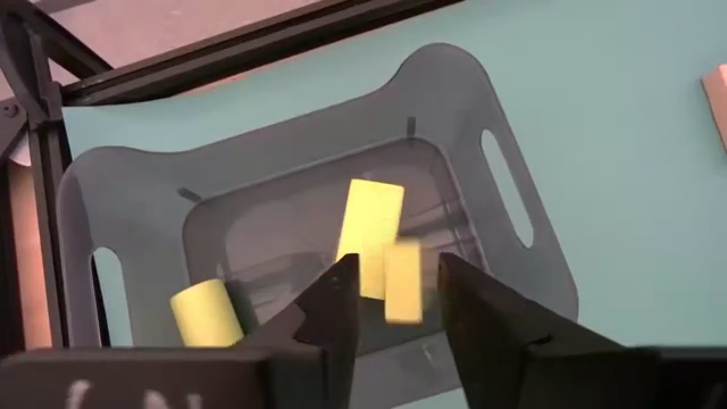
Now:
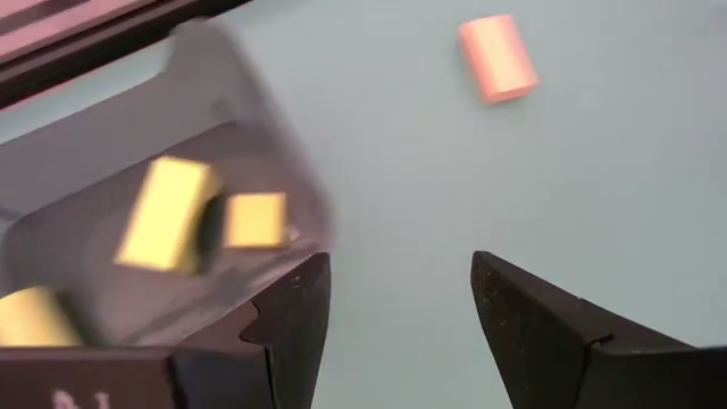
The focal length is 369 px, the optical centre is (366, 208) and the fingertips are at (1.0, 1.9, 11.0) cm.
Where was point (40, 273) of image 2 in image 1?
[213, 263]
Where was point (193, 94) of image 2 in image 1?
[398, 112]
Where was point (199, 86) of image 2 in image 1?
[408, 106]
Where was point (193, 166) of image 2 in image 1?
[387, 190]
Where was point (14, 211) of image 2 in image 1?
[197, 194]
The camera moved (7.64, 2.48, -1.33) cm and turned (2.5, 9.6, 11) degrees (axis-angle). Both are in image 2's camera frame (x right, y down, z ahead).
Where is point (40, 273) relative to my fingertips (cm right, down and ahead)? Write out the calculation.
Same point in image 1: (213, 263)
Lens distortion: small
Corrected for the turn = (213, 263) rotated by (-2.5, -9.6, -11) degrees = (150, 322)
Parallax in x = 150 - 40 = 110 px
Pixels from centre = 150 - 366 = -216 px
Depth = (focal length * move right - pixels from centre * move ahead) / parallax = (369 * 7.64 - (-216) * (-1.33)) / 110 = (2819.16 - 287.28) / 110 = 2531.88 / 110 = 23.0 cm
Right of the camera: about -20.6 cm
Down from the camera: about 4.1 cm
From the fingertips = (right, down, depth) - fingertips = (-20.6, 4.1, 23.0) - (1.0, 1.9, 11.0) = (-21.6, 2.2, 12.0) cm
Would closing now pinch that exact spot? no
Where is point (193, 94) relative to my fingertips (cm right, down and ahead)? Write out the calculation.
Same point in image 1: (398, 112)
Lens distortion: small
Corrected for the turn = (398, 112) rotated by (-2.5, -9.6, -11) degrees = (319, 130)
Parallax in x = 319 - 193 = 126 px
Pixels from centre = 319 - 366 = -47 px
Depth = (focal length * move right - pixels from centre * move ahead) / parallax = (369 * 7.64 - (-47) * (-1.33)) / 126 = (2819.16 - 62.51) / 126 = 2756.65 / 126 = 21.9 cm
Right of the camera = (x - centre x) * depth / focal length = (193 - 366) * 21.9 / 369 = -10.3 cm
Down from the camera = (y - centre y) * depth / focal length = (94 - 208) * 21.9 / 369 = -6.8 cm
From the fingertips = (right, down, depth) - fingertips = (-10.3, -6.8, 21.9) - (1.0, 1.9, 11.0) = (-11.3, -8.7, 10.9) cm
Would closing now pinch that exact spot? no
